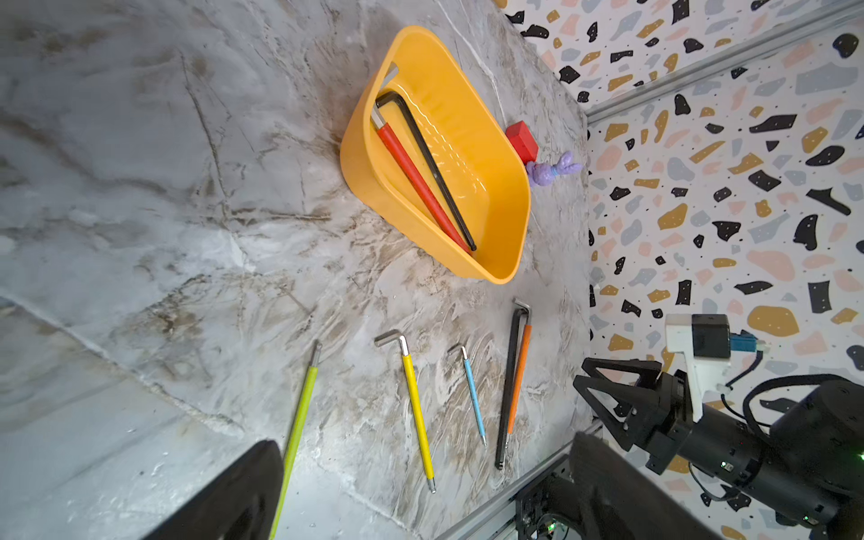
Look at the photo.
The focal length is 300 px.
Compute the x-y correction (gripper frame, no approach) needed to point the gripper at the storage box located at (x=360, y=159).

left by 54 millimeters / up by 60 millimeters

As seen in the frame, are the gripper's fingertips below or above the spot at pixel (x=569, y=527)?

above

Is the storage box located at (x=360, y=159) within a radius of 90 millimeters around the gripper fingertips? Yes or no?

no

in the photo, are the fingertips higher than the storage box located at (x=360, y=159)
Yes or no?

no

